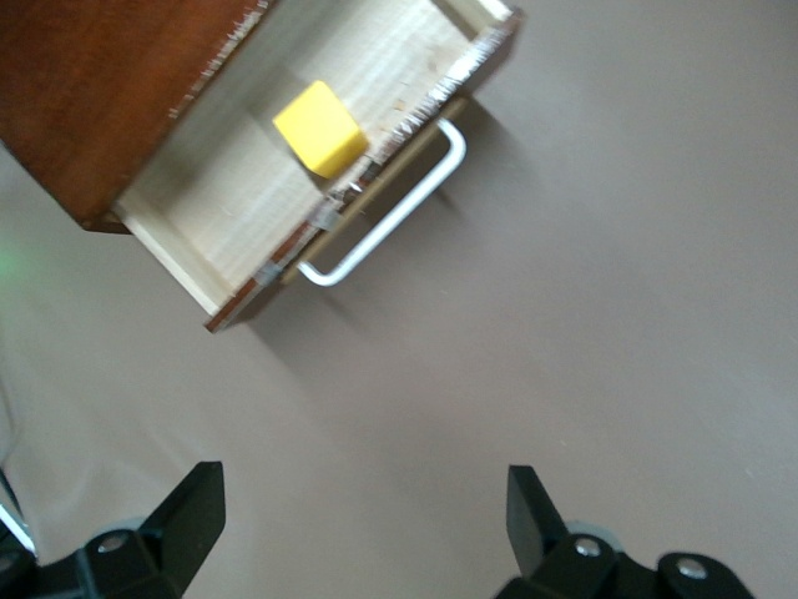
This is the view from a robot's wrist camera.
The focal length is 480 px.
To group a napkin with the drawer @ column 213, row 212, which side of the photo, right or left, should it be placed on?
left
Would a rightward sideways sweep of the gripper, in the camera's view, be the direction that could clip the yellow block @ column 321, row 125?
no
